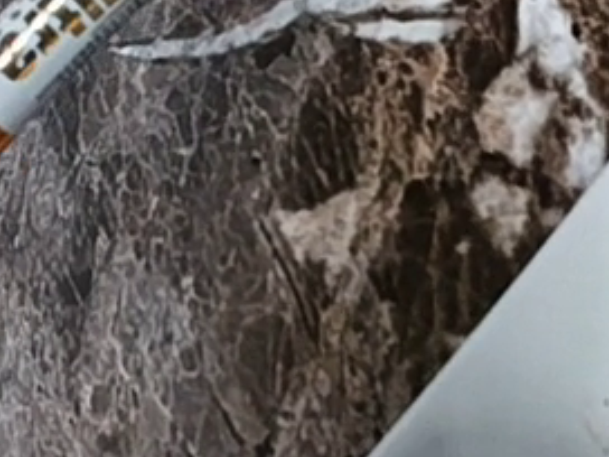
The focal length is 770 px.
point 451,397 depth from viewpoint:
8.4 cm
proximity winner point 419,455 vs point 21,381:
point 419,455
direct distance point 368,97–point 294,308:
3.5 cm
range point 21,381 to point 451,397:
10.6 cm
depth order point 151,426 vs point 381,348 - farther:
point 151,426
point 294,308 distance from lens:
12.1 cm
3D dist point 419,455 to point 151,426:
6.5 cm
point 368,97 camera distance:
11.9 cm
